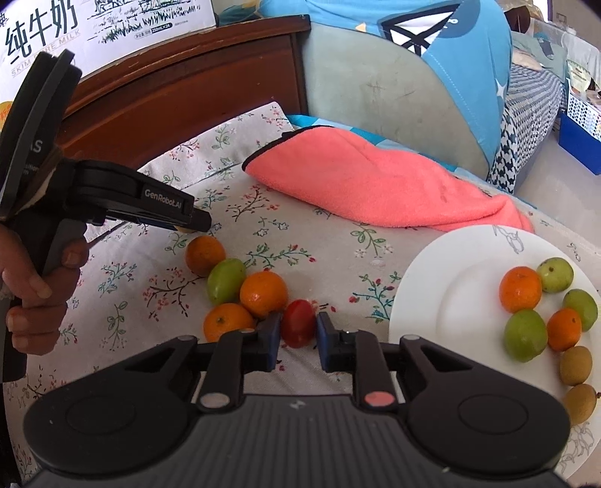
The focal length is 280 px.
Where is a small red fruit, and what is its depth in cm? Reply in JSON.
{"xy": [298, 327], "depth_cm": 13.6}
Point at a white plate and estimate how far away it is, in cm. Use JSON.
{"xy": [466, 270], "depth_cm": 17.5}
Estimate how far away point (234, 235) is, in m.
0.239
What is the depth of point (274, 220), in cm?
24.8
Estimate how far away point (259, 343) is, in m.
0.096
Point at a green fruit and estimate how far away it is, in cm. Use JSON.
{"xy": [225, 279], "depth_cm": 18.1}
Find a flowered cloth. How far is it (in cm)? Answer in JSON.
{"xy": [331, 240], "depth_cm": 22.5}
